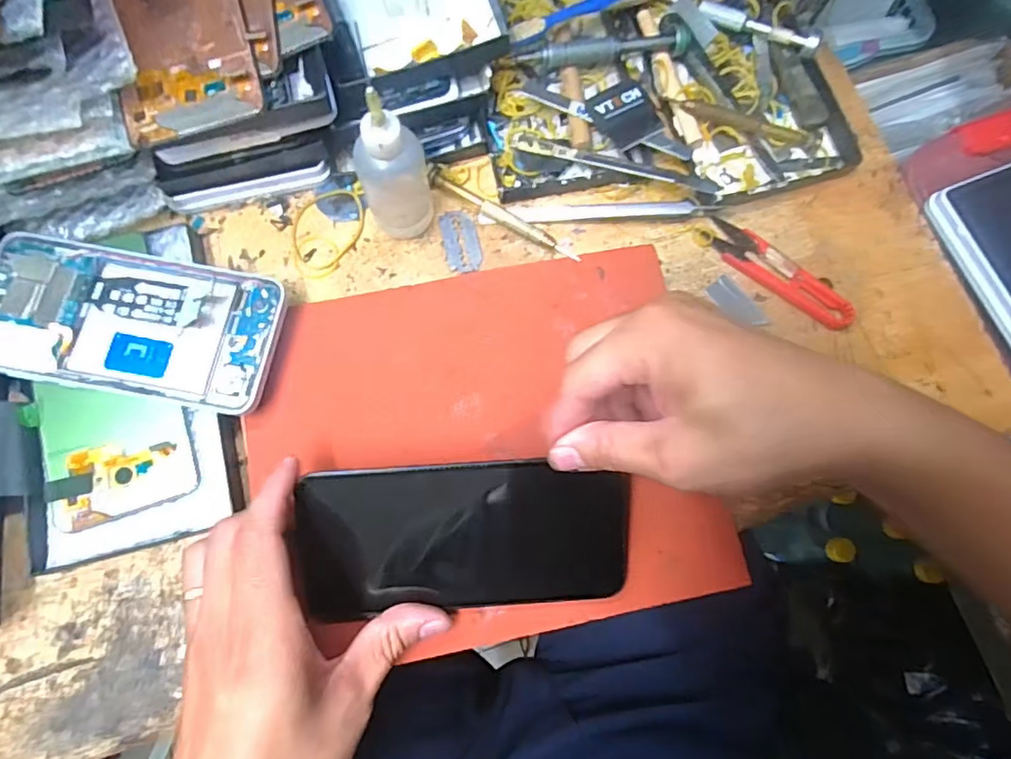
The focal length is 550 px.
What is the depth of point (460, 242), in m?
0.34
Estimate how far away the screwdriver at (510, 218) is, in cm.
33.7
